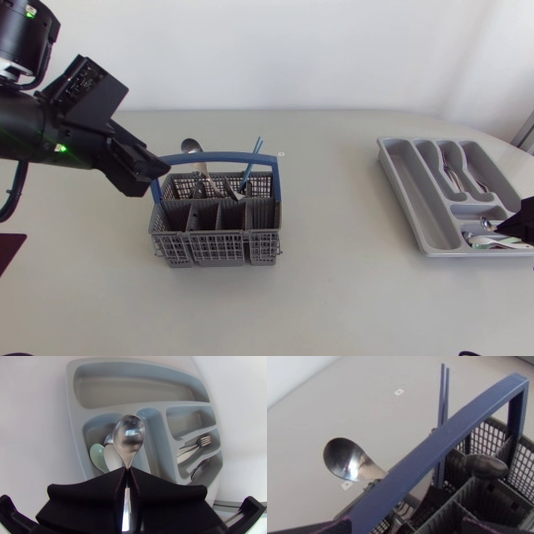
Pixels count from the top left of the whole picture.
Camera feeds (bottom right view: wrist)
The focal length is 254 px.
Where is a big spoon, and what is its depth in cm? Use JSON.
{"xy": [343, 457], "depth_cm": 24.5}
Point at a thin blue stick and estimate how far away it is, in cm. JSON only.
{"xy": [442, 394], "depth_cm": 26.5}
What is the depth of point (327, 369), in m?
0.658
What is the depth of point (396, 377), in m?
0.569
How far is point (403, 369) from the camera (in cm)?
58.2
